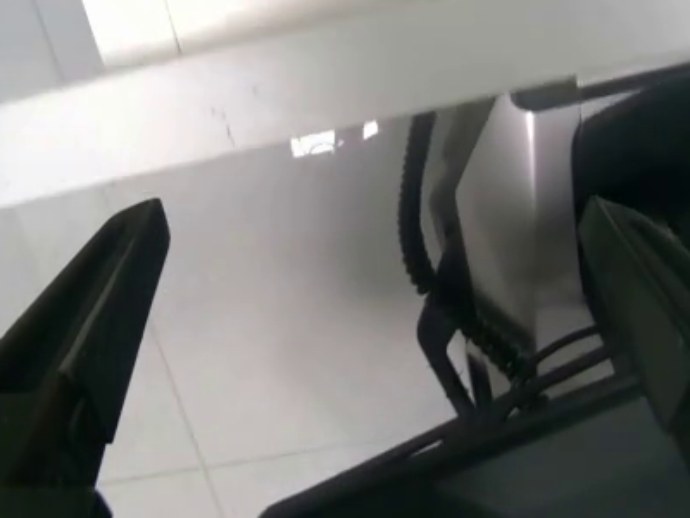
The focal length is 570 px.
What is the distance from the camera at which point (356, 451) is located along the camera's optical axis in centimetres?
75.8

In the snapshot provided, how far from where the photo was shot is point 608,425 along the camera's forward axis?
0.224 meters

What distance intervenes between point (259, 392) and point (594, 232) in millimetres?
639

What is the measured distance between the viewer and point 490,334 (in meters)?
0.466

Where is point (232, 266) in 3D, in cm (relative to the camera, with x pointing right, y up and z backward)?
(-13.1, -0.9, -65.0)

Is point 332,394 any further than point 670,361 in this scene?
Yes

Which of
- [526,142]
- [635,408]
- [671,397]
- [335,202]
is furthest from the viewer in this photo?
[335,202]

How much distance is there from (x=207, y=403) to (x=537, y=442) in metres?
0.577

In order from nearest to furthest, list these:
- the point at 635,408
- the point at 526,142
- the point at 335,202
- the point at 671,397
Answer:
the point at 671,397, the point at 635,408, the point at 526,142, the point at 335,202

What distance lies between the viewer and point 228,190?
2.019 feet

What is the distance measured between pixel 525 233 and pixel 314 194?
0.257m

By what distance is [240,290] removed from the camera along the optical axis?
661 mm

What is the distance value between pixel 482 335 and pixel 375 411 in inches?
12.12

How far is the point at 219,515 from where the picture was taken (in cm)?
81.0

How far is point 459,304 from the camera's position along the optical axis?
46.5 cm

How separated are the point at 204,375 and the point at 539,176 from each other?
1.583 ft

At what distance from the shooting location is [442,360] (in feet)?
1.592

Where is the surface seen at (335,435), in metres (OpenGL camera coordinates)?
(-0.014, -0.232, -0.748)

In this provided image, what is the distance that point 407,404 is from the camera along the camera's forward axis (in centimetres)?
72.4

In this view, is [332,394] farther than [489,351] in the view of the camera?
Yes

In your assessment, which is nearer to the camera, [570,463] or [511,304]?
[570,463]

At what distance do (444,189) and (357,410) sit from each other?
365 millimetres

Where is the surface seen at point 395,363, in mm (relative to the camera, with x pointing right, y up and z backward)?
(61, -127, -697)
